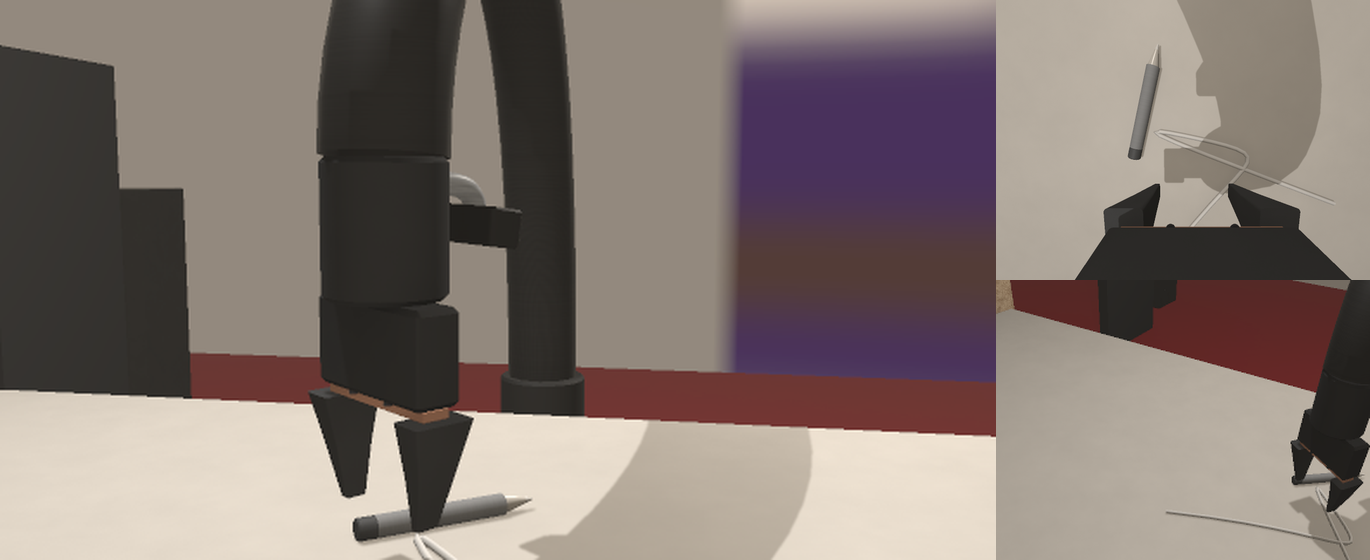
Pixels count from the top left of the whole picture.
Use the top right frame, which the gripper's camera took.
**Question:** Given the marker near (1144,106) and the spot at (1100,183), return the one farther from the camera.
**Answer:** the spot at (1100,183)

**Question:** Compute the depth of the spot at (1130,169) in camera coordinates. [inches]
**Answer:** 7.7 inches

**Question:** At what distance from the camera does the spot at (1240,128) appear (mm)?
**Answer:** 187 millimetres

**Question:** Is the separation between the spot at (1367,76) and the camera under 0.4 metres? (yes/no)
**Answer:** yes

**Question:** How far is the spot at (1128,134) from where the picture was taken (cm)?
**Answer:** 19.1 centimetres

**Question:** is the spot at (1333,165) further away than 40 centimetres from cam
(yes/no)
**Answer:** no

